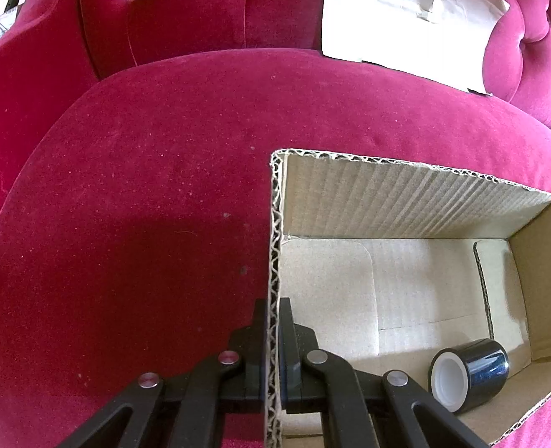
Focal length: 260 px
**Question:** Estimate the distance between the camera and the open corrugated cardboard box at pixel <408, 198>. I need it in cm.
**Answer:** approx. 14.7 cm

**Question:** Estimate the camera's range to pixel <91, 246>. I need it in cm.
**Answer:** approx. 18.8 cm

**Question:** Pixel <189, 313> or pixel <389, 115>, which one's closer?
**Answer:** pixel <189, 313>

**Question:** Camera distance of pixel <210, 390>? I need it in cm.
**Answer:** approx. 5.7 cm

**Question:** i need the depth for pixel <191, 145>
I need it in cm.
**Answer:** approx. 24.1 cm

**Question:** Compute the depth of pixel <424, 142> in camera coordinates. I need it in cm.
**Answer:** approx. 25.1 cm

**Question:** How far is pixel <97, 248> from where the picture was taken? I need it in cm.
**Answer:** approx. 18.6 cm

